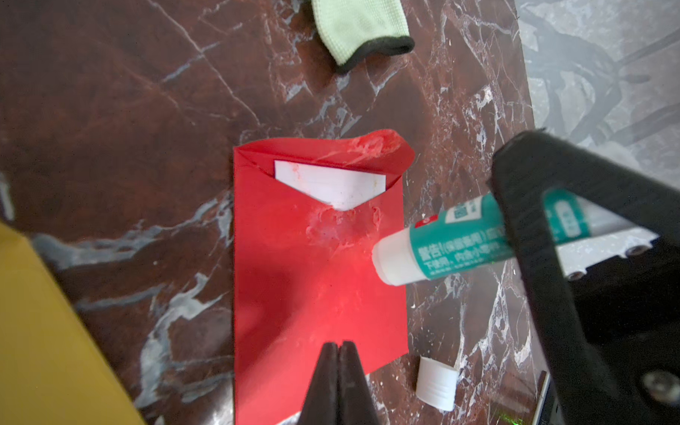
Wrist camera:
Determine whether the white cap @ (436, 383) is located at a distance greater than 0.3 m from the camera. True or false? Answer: false
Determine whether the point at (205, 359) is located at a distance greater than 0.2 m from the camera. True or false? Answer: false
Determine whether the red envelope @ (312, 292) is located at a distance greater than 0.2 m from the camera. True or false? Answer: false
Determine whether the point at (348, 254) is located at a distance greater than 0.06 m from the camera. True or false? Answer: true
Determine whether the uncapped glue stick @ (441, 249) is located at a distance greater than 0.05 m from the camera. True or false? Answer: true
